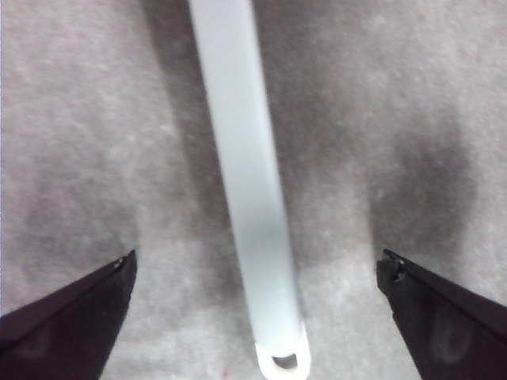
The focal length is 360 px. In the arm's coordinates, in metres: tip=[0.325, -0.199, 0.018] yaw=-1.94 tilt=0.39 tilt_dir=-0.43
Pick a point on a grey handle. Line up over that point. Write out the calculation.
Grey handle: at (249, 199)
Going straight down, the gripper lands at: (259, 263)
Error right in the picture ≈ -0.004 m
Error up in the picture ≈ 0.023 m
Picture right, in the arm's axes = (cos(yaw), sin(yaw)) = (cos(-1.94), sin(-1.94)) = (-0.361, -0.933)
Picture up, in the arm's axes = (-sin(yaw), cos(yaw)) = (0.933, -0.361)
Move = error right × picture right + error up × picture up = -0.004 × (-0.361, -0.933) + 0.023 × (0.933, -0.361) = (0.023, -0.005) m
Target = tip + move = (0.325, -0.199) + (0.023, -0.005) = (0.348, -0.204) m
Distance to move = √(0.023² + (-0.005)²) = 0.024 m
Lined up before moving (within 0.02 m)? 0.024 ≥ 0.02, so no
